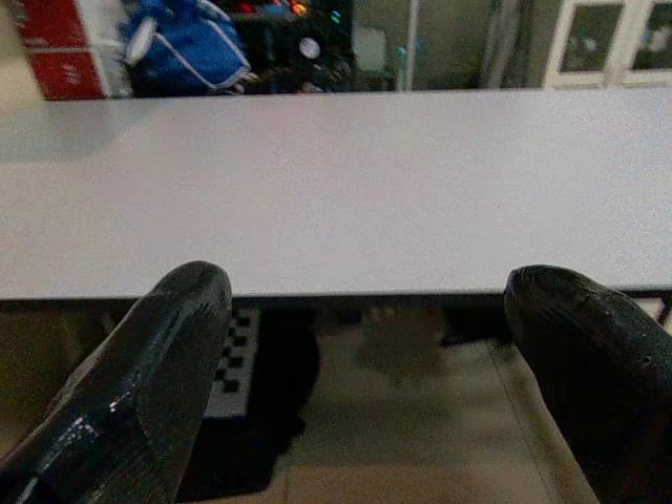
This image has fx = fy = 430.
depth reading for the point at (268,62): 114 cm
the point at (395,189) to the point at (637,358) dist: 43 cm
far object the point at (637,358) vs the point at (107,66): The point at (107,66)
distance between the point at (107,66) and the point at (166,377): 106 cm
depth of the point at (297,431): 94 cm
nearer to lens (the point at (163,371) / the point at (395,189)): The point at (163,371)
